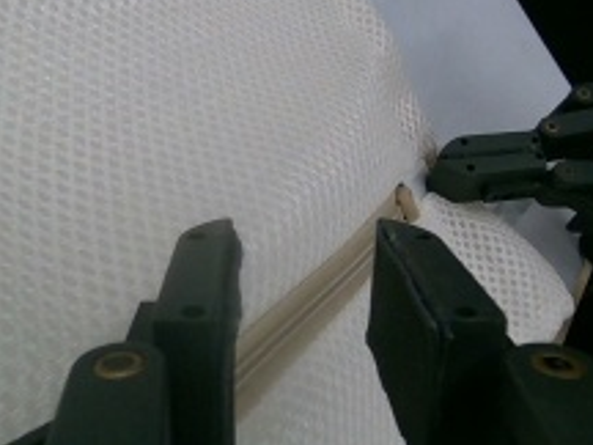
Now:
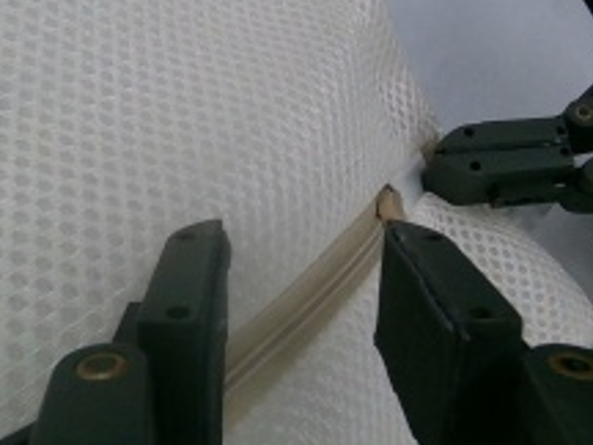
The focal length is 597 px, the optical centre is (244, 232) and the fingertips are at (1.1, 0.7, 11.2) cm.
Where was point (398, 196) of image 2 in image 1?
[411, 193]
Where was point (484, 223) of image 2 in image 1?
[477, 216]
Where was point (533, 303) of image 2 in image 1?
[519, 281]
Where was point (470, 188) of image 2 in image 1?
[466, 186]
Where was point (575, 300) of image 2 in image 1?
[551, 279]
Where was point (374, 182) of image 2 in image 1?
[388, 183]
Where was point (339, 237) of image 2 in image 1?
[356, 232]
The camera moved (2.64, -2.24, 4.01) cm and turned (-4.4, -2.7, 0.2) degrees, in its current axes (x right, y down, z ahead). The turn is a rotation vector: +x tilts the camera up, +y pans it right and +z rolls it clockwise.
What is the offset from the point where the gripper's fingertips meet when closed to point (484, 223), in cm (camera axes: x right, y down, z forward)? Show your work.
Match in image 1: (477, 216)
Lens distortion: small
Without the rotation = (477, 216) rotated by (4.4, 2.7, -0.2) degrees = (511, 168)
Disparity in y = 168 - 223 = -55 px
Pixels from centre = 168 - 232 = -64 px
Depth = (focal length × move down - pixels from centre × move ahead) / disparity = (597 × (-2.24) - (-64) × 4.01) / (-55) = (-1337.28 - (-256.64)) / (-55) = -1080.64 / (-55) = 19.6 cm
Right of the camera = (x - centre x) × depth / focal length = (484 - 244) × 19.6 / 597 = 7.9 cm
Down from the camera = (y - centre y) × depth / focal length = (223 - 232) × 19.6 / 597 = -0.3 cm
Offset = (right, down, depth) - fingertips = (7.9, -0.3, 19.6) - (1.1, 0.7, 11.2) = (6.8, -1.0, 8.4) cm
Would closing now pinch that exact spot? no
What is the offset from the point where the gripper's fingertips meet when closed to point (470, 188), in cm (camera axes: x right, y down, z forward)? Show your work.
Match in image 1: (466, 186)
Lens distortion: small
Without the rotation = (466, 186) rotated by (4.4, 2.7, -0.2) degrees = (501, 137)
Disparity in y = 137 - 188 = -51 px
Pixels from centre = 137 - 232 = -95 px
Depth = (focal length × move down - pixels from centre × move ahead) / disparity = (597 × (-2.24) - (-95) × 4.01) / (-51) = (-1337.28 - (-380.95)) / (-51) = -956.33 / (-51) = 18.8 cm
Right of the camera = (x - centre x) × depth / focal length = (470 - 244) × 18.8 / 597 = 7.1 cm
Down from the camera = (y - centre y) × depth / focal length = (188 - 232) × 18.8 / 597 = -1.4 cm
Offset = (right, down, depth) - fingertips = (7.1, -1.4, 18.8) - (1.1, 0.7, 11.2) = (6.0, -2.1, 7.6) cm
Would closing now pinch that exact spot? no
